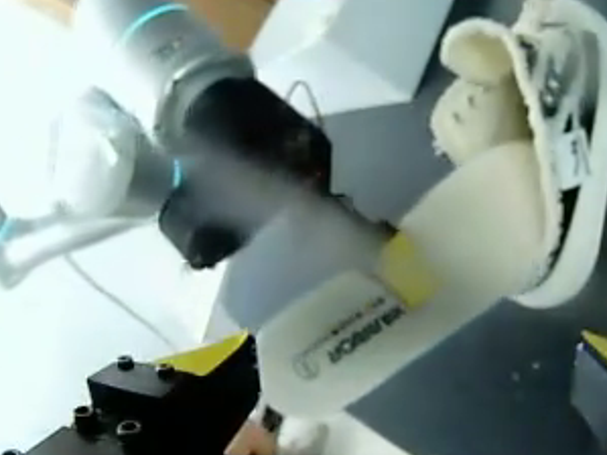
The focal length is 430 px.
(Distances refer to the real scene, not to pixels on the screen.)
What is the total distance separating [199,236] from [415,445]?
241 millimetres

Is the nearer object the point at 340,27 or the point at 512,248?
the point at 512,248

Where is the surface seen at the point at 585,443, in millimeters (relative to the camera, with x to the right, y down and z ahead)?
(164, 143, 202)

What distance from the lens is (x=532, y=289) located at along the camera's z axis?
0.239 m

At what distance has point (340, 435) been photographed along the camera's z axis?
4.889 ft

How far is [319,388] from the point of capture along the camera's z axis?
0.230m

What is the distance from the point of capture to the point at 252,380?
0.367 ft

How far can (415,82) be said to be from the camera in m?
0.503

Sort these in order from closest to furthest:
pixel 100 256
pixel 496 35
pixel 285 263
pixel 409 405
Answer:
pixel 496 35 < pixel 409 405 < pixel 285 263 < pixel 100 256

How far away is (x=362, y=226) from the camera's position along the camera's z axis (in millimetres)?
246

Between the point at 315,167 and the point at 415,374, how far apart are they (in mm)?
211

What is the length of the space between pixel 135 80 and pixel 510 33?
25.6 cm

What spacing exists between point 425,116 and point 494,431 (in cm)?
34.4

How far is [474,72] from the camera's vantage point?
270mm

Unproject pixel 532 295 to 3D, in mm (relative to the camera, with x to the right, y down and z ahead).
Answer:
(143, 46, 244)

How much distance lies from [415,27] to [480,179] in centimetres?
33.0

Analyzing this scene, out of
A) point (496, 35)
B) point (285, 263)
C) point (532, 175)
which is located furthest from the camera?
point (285, 263)

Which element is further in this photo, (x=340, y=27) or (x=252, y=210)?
(x=340, y=27)

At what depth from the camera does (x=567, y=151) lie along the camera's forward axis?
0.733ft

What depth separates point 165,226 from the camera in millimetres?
256

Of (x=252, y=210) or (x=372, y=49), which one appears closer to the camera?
(x=252, y=210)

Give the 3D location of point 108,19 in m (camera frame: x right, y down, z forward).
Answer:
(-0.173, -0.162, 0.304)

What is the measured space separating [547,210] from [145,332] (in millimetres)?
1618
